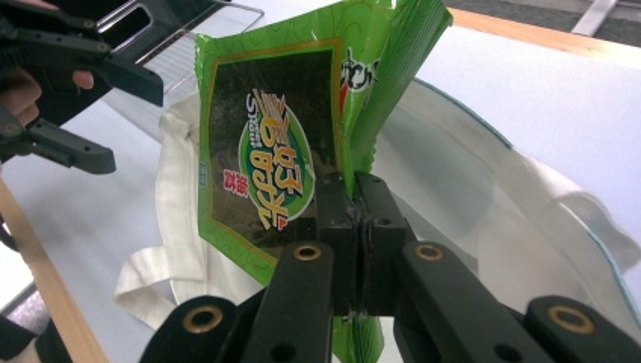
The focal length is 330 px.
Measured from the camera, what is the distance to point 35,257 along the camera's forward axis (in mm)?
344

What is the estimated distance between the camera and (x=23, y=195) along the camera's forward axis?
39.6 cm

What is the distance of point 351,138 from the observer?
3.98 inches

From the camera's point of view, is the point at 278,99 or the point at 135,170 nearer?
the point at 278,99

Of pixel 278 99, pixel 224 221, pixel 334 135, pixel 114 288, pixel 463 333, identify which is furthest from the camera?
pixel 114 288

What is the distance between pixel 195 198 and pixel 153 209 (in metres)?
0.12

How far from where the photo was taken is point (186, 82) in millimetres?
452

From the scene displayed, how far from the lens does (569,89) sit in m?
0.32

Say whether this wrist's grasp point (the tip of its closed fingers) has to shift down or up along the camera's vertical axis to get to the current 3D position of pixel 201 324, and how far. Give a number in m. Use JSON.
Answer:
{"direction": "down", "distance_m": 0.018}

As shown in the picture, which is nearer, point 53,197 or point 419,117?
point 419,117

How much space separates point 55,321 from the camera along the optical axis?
299 millimetres

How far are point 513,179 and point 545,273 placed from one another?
57 millimetres

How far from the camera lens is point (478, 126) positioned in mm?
171

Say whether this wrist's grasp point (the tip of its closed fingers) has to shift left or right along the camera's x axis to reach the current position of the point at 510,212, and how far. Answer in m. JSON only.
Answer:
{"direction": "right", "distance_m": 0.107}

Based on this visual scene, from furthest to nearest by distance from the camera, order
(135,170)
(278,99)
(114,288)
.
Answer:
(135,170) > (114,288) > (278,99)

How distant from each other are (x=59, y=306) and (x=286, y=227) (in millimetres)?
305

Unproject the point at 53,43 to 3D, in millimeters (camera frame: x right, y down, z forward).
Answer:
(-170, -88, 208)

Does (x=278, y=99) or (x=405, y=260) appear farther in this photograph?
(x=278, y=99)

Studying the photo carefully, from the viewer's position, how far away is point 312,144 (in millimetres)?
112

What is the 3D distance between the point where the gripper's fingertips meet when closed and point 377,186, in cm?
2.0

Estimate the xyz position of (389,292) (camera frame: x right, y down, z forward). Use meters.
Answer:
(0.016, 0.026, 0.078)

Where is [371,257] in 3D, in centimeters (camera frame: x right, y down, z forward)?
(1.2, 1.8, 7.6)

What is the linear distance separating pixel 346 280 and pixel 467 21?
0.45m

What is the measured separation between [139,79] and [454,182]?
23.1 centimetres

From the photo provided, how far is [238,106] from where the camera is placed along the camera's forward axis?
6.08 inches

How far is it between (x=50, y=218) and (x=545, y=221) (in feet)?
1.52

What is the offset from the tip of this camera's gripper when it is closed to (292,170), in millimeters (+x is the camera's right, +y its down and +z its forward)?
(-19, -11, 13)
